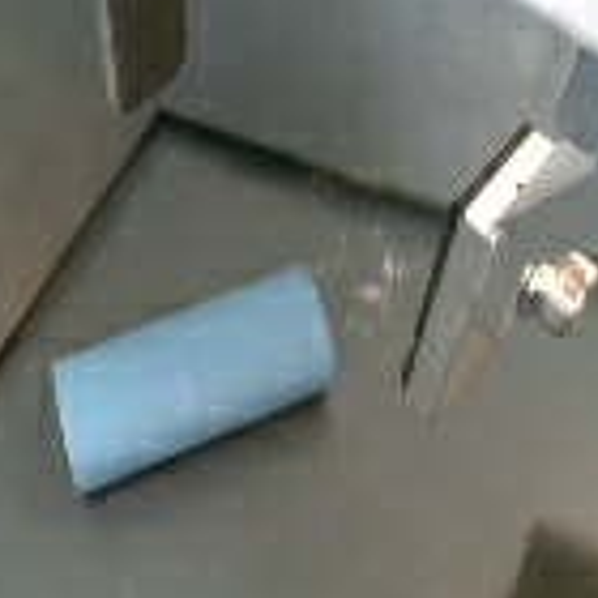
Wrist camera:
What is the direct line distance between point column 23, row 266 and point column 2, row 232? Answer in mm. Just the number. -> 14
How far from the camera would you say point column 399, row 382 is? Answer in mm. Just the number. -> 271
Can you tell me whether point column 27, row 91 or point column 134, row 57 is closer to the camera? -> point column 134, row 57
